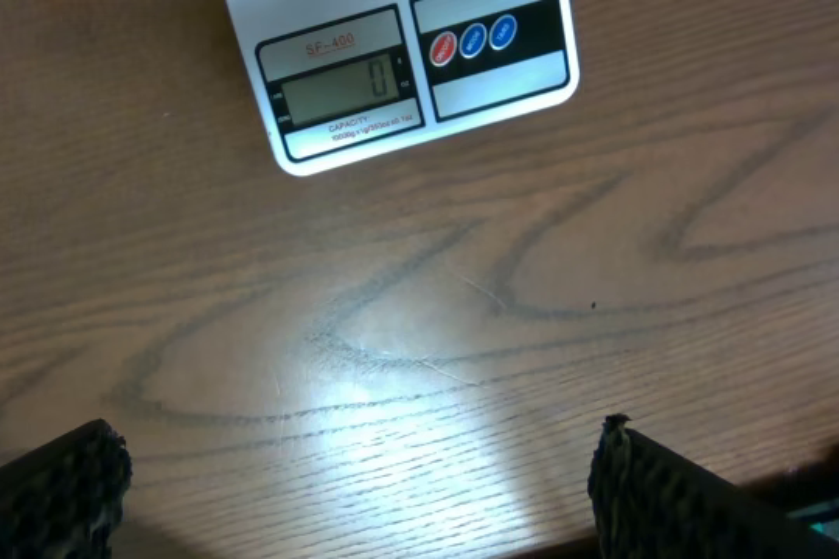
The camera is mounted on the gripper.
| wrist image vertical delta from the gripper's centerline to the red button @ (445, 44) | 7 cm up |
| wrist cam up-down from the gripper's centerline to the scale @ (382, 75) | 5 cm up |
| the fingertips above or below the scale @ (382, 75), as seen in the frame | below |
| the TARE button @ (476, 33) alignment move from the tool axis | 5 cm to the right / 7 cm up |
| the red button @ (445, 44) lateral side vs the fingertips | right |
